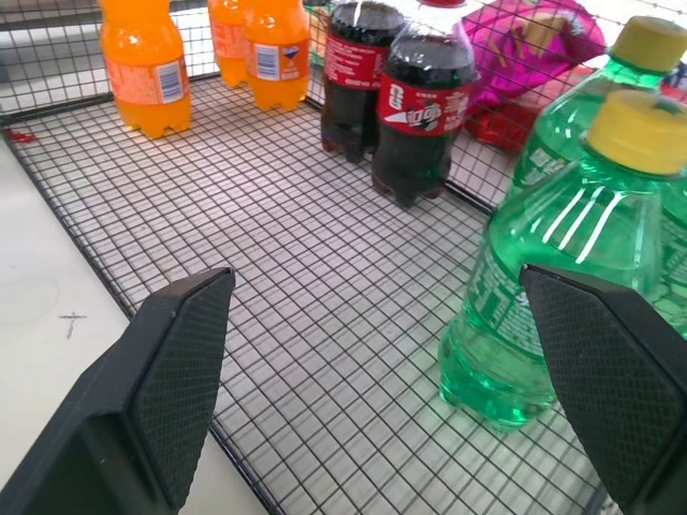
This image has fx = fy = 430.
(1) Please report the distance between the lens and the green bottle near (502, 311).
(a) 16.7 cm (b) 36.3 cm
Solution: (a)
(2) Pixel (35, 255) is how far from the camera?
(a) 26.9 cm (b) 16.8 cm
Solution: (a)
(3) distance from the green bottle near (502, 311) to pixel (565, 327)?
(a) 8.7 cm (b) 13.6 cm (c) 5.6 cm
Solution: (a)
(4) Let me know the depth of pixel (599, 37).
(a) 39.1 cm (b) 71.6 cm
Solution: (a)
(5) Please report the distance between the lens and pixel (164, 490).
(a) 1.7 cm (b) 6.5 cm (c) 3.3 cm (d) 0.9 cm
Solution: (b)
(6) Please verify whether the lens is less than 59 cm from pixel (74, 96).
(a) Yes (b) No
Solution: (a)
